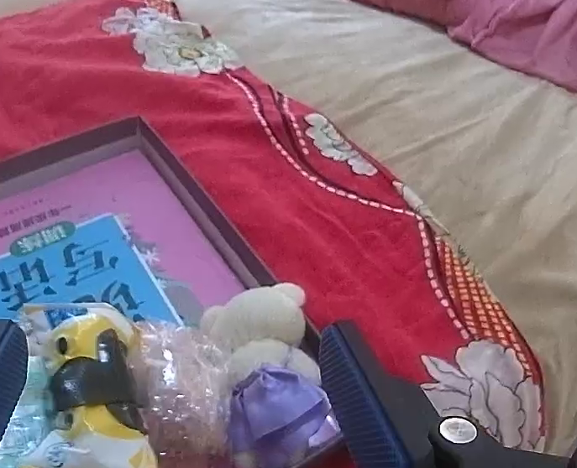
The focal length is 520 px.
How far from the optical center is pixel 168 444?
0.21 meters

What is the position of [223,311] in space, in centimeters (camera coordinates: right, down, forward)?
(-3.5, 4.3, 28.7)

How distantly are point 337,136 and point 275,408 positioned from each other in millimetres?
259

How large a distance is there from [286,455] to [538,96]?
1.560 feet

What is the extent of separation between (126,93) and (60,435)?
35.7cm

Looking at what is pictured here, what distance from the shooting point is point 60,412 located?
19.0 cm

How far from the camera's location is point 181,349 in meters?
0.24

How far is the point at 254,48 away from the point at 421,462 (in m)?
0.55

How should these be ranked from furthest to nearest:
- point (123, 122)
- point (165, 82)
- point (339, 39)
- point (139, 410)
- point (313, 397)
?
point (339, 39), point (165, 82), point (123, 122), point (313, 397), point (139, 410)

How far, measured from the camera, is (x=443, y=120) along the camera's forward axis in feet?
1.55

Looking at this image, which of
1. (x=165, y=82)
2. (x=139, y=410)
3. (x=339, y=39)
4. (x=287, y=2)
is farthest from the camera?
(x=287, y=2)

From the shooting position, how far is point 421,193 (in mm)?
396

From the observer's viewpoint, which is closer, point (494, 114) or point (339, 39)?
point (494, 114)

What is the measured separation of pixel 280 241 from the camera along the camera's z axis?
346mm

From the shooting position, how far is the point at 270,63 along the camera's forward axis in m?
0.54

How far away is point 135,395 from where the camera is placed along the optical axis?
207 mm

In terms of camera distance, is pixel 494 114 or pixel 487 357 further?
pixel 494 114

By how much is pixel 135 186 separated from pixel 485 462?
1.161ft

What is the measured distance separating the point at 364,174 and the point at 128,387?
0.848ft

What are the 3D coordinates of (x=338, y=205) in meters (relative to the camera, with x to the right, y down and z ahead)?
(0.037, -0.021, 0.386)

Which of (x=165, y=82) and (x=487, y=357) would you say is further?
(x=165, y=82)

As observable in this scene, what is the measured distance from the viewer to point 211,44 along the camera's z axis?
0.56m

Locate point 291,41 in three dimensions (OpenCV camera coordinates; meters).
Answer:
(0.010, -0.223, 0.579)
